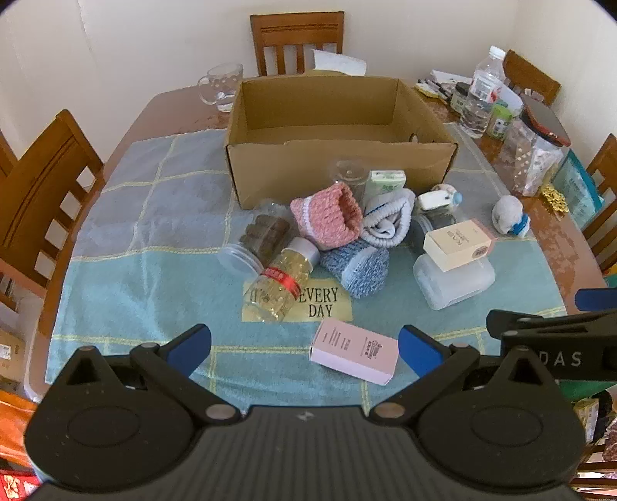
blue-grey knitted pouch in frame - Y
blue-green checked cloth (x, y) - (154, 278)
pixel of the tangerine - Not found
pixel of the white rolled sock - (390, 220)
